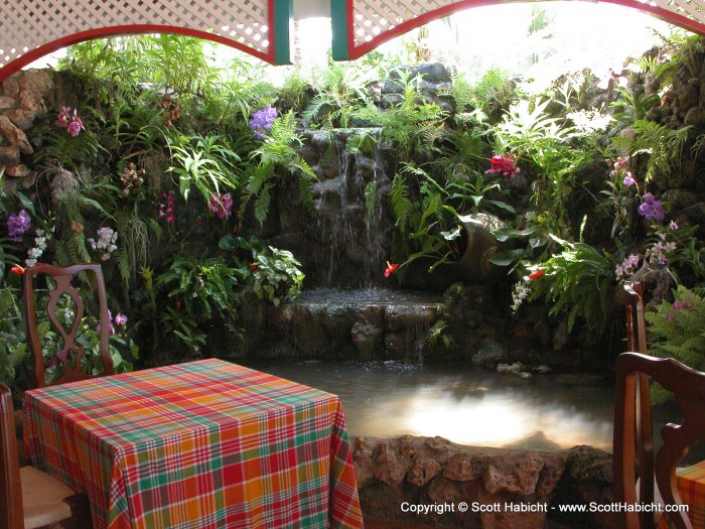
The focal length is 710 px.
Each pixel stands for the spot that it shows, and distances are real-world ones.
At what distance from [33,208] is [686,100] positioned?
15.3ft

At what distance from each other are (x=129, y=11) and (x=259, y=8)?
91 cm

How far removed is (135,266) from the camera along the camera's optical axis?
233 inches

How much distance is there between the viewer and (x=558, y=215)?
6055mm

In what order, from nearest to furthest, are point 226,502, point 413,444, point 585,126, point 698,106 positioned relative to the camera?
1. point 226,502
2. point 413,444
3. point 698,106
4. point 585,126

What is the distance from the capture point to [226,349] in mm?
6086

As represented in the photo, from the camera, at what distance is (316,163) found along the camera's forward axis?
23.5ft

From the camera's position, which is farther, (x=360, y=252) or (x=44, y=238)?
(x=360, y=252)

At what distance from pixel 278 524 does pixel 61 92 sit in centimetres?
452

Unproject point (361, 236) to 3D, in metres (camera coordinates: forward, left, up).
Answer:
(6.88, -0.08, 0.27)

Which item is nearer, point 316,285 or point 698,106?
point 698,106

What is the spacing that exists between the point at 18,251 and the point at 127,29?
185 centimetres

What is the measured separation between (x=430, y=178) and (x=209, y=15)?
291 cm

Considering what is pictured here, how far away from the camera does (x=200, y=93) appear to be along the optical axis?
22.1ft

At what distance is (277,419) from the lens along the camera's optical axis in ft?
7.54

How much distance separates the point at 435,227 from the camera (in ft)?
21.8

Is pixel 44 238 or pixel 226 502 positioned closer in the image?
pixel 226 502

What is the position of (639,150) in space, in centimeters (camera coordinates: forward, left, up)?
(496, -201, 80)

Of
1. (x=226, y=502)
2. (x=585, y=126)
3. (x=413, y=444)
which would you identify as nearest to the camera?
(x=226, y=502)

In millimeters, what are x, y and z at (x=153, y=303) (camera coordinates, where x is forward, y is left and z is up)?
(5914, 1665, -329)

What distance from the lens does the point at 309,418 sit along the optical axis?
2.37m

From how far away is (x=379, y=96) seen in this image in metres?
7.71

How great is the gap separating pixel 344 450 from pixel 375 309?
3.43 metres
